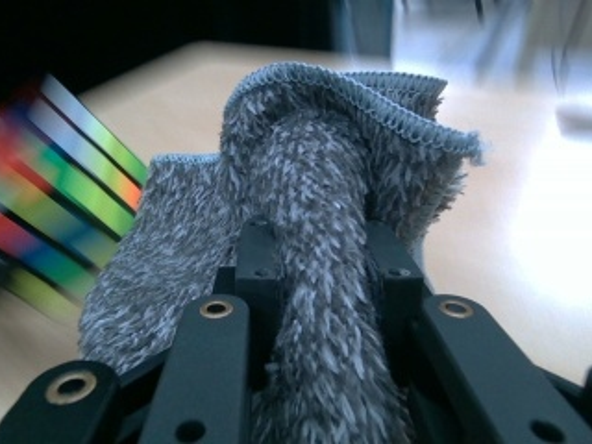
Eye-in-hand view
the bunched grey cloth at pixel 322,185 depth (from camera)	9.0 centimetres
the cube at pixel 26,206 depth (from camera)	18.3 centimetres
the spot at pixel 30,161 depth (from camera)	18.3 centimetres
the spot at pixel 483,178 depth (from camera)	32.0 centimetres
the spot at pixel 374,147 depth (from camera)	10.5 centimetres
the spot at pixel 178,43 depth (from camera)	129.5 centimetres
